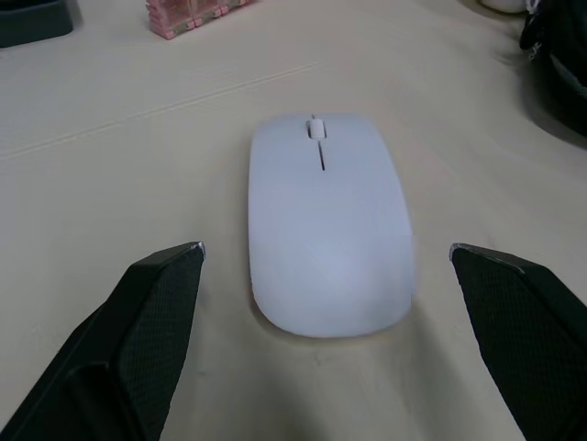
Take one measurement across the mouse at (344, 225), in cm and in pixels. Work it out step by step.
Physical size ≈ 5.4 cm
Edges: (247, 228), (410, 223)
Apparent size = √((410 - 247)² + (228 - 223)²) = 163 px
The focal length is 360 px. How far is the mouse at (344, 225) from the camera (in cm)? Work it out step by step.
Distance = focal length · physical size / apparent size = 360 · 5.4 / 163 = 11.9 cm
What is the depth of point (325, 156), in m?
0.142
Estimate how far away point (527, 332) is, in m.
0.069
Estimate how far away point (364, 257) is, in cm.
11.3
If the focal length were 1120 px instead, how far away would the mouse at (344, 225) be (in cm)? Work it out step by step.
Distance = focal length · physical size / apparent size = 1120 · 5.4 / 163 = 37.1 cm
